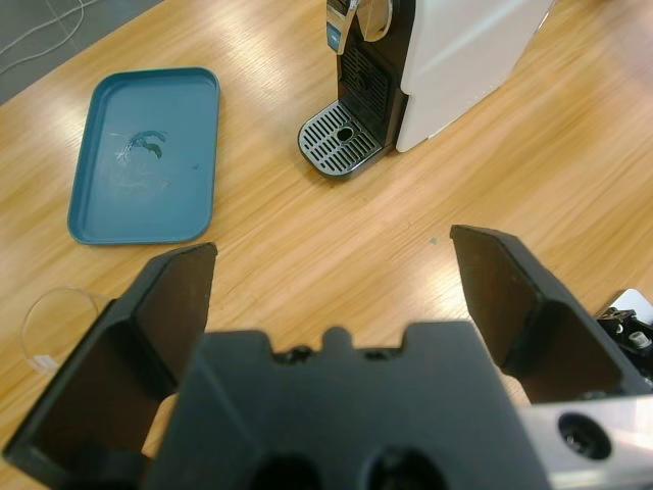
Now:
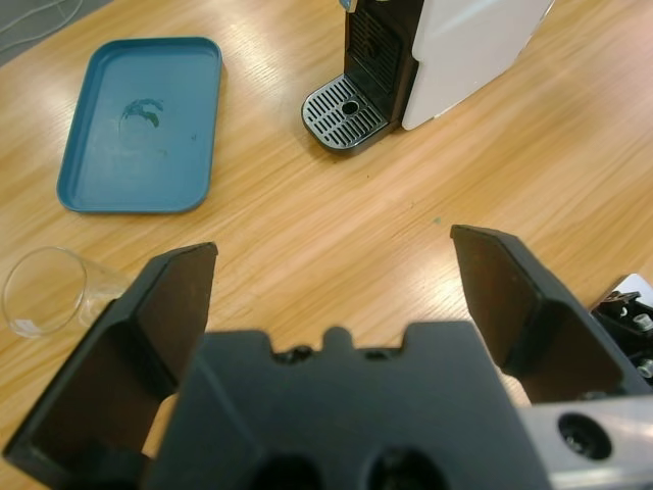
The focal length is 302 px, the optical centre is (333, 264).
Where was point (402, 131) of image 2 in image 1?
[396, 153]
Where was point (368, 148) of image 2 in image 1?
[364, 171]
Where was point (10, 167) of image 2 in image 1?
[22, 202]
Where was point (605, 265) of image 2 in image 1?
[602, 280]
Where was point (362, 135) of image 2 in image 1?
[357, 160]
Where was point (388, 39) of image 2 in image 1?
[377, 73]
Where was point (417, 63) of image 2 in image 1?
[407, 96]
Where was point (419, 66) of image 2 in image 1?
[409, 98]
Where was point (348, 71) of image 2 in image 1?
[341, 98]
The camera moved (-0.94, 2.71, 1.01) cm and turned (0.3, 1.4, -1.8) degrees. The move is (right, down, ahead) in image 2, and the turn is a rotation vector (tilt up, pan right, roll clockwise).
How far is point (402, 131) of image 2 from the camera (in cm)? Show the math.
In image 1: (396, 153)
Lens distortion: small
With the camera's turn undone = (396, 153) rotated by (-0.3, -1.4, 1.8) degrees = (392, 157)
Disparity in y = 157 - 131 = 26 px
Pixels from centre = 157 - 264 = -107 px
Depth = (focal length * move down - pixels from centre * move ahead) / disparity = (302 * 2.71 - (-107) * 1.01) / 26 = (818.42 - (-108.07)) / 26 = 926.49 / 26 = 35.6 cm
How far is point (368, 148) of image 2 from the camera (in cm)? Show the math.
In image 1: (364, 171)
Lens distortion: small
With the camera's turn undone = (364, 171) rotated by (-0.3, -1.4, 1.8) degrees = (359, 174)
Disparity in y = 174 - 148 = 26 px
Pixels from centre = 174 - 264 = -90 px
Depth = (focal length * move down - pixels from centre * move ahead) / disparity = (302 * 2.71 - (-90) * 1.01) / 26 = (818.42 - (-90.9)) / 26 = 909.32 / 26 = 35.0 cm
